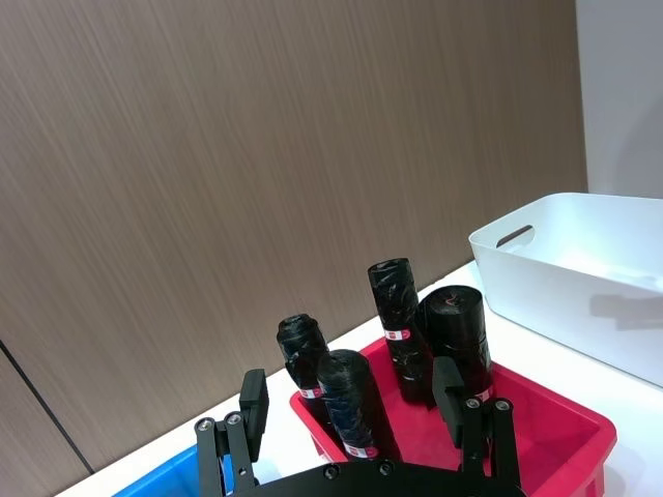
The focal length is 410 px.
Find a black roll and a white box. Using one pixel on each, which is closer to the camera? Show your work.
Black roll: at (355, 408), depth ~ 29.7 cm
White box: at (576, 276), depth ~ 41.5 cm
Compare the depths: 29.7 < 41.5
Answer: black roll
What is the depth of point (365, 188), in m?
0.62
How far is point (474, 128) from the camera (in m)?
0.69
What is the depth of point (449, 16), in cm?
63.0
